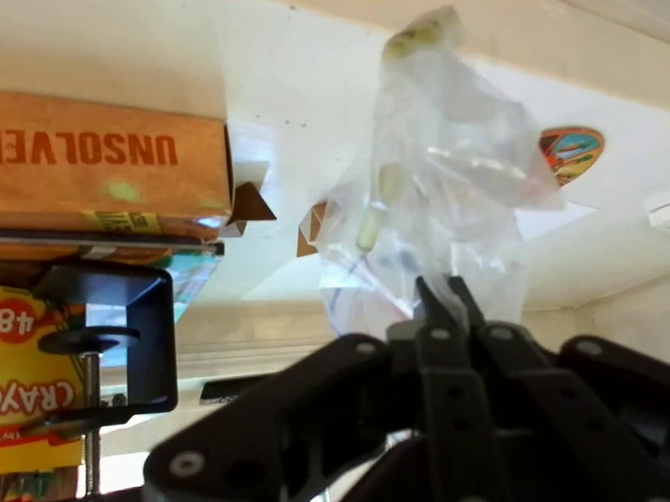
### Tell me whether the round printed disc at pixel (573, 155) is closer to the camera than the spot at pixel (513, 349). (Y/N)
N

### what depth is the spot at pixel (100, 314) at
about 11.6in

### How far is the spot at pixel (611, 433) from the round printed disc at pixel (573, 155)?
about 11.9in

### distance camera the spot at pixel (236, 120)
about 10.3in

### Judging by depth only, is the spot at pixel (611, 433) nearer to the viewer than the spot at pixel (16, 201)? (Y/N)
Y

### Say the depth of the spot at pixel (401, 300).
about 6.5in

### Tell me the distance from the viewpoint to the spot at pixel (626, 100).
about 11.8in

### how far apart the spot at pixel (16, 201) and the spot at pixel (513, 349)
about 7.4in

